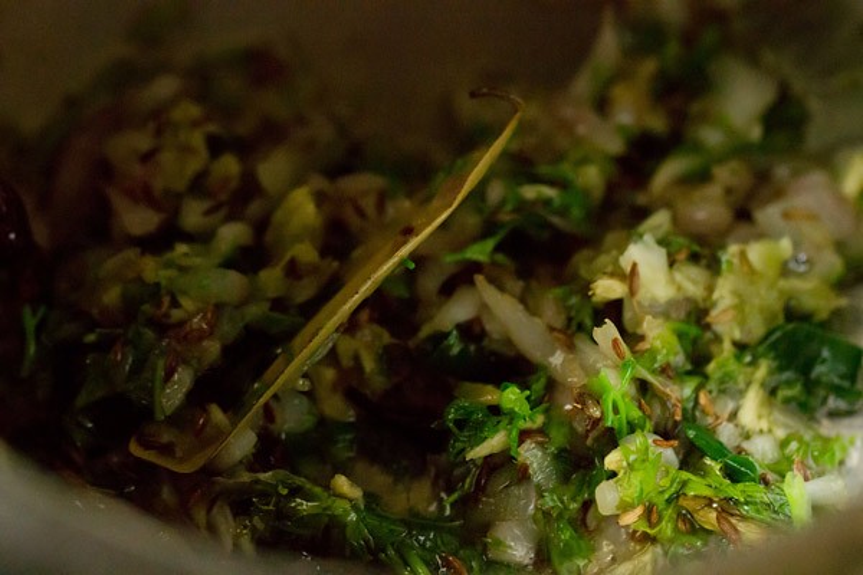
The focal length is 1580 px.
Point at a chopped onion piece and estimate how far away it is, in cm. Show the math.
Location: (531, 335)
Edges: (473, 279), (583, 384)
Size in the image = sqrt((583 - 473)**2 + (384 - 279)**2) = 152 px
Real size ~ 2.1 cm
Distance = focal length * real size / size in the image = 1580 * 2.1 / 152 = 21.8 cm
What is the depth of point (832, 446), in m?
0.22
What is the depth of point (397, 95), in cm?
28.0
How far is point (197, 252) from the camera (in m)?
0.23
